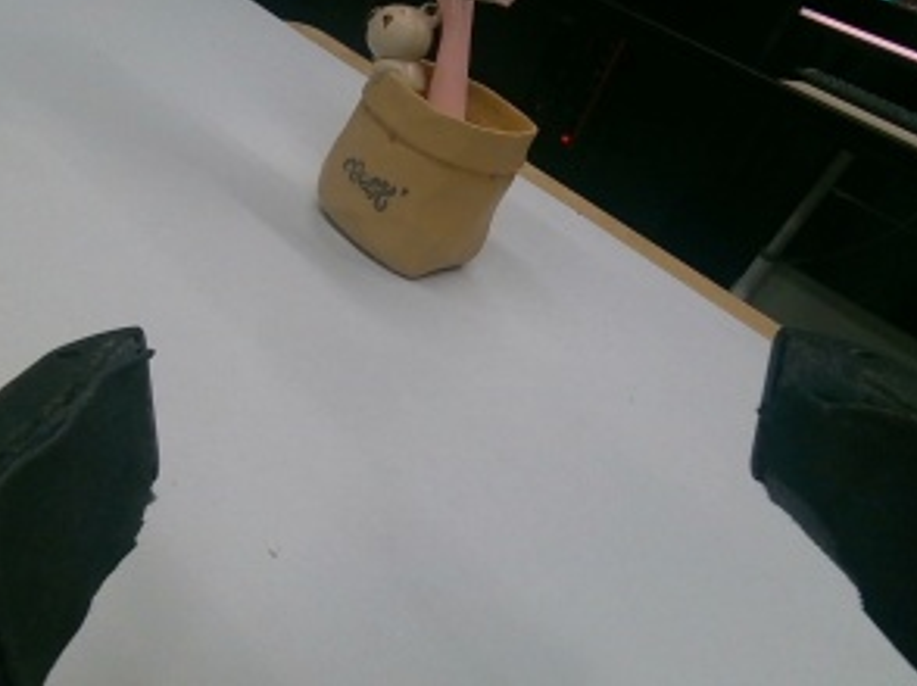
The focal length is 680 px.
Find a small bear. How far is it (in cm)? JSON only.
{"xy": [400, 23], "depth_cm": 27.7}
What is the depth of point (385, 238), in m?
0.301
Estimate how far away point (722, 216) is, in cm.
161.0
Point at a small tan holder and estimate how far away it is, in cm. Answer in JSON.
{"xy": [419, 166], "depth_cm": 28.3}
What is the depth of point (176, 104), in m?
0.378
